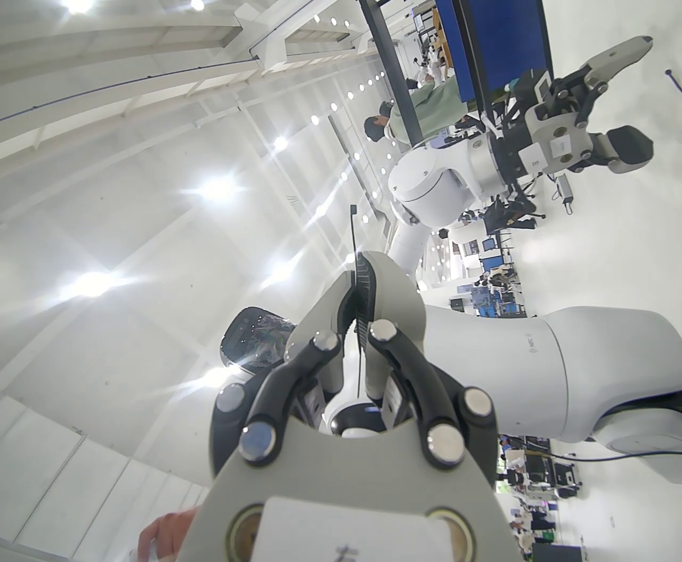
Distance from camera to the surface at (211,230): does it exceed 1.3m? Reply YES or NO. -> YES.
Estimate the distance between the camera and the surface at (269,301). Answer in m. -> I'd say 3.80m.
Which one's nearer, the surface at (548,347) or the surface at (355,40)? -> The surface at (548,347) is in front.
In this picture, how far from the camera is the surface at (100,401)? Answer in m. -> 2.17m, roughly.
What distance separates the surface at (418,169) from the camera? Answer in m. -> Depth: 0.33m.
